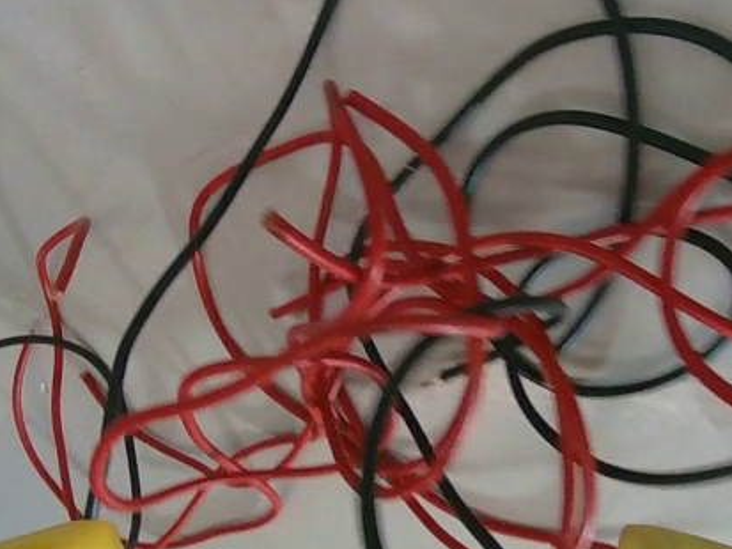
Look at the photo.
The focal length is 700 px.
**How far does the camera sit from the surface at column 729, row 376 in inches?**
6.3 inches

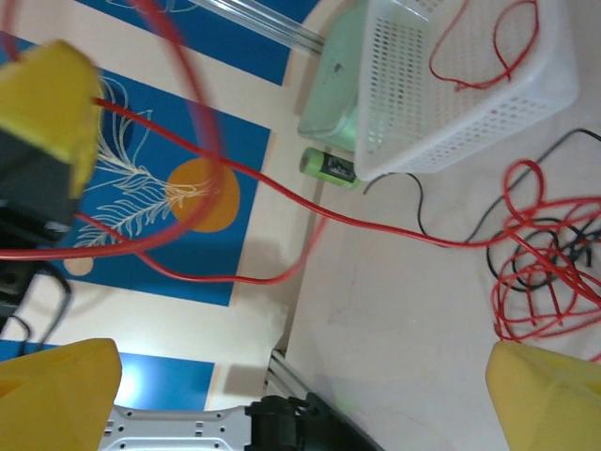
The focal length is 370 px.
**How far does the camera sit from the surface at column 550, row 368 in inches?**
3.0 inches

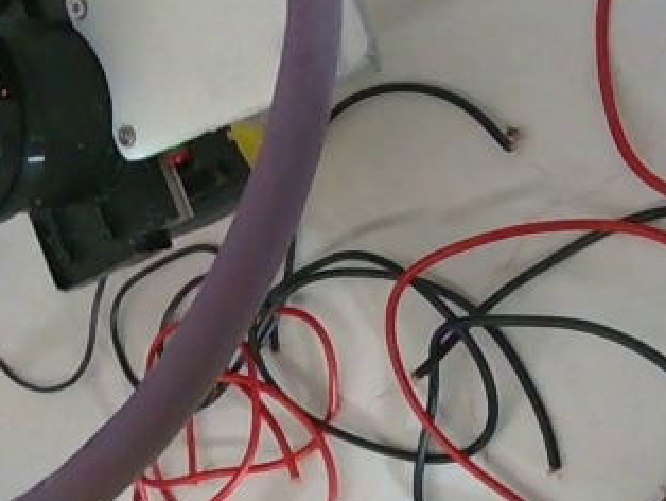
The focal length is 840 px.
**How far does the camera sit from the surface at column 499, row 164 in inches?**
10.9 inches

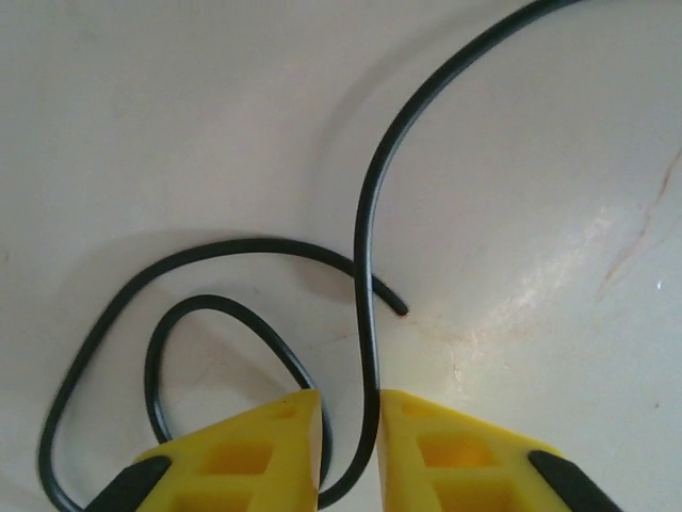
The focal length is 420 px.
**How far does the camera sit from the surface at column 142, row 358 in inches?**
3.9 inches

